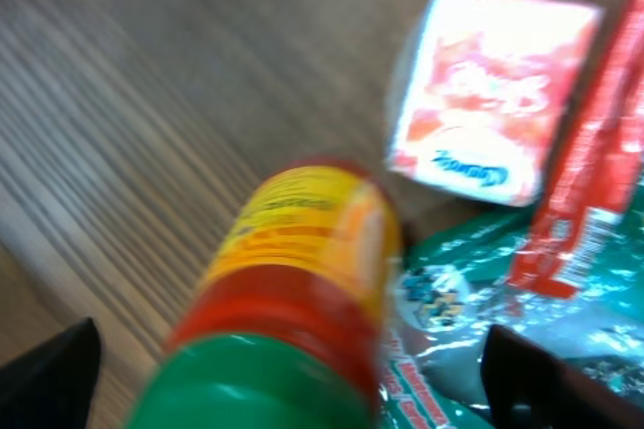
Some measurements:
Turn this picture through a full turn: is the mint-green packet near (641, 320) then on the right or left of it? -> right
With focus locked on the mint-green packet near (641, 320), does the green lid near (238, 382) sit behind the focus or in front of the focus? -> in front of the focus
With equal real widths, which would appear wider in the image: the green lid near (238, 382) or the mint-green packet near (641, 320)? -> the green lid
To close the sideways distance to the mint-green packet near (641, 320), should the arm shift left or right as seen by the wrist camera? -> right
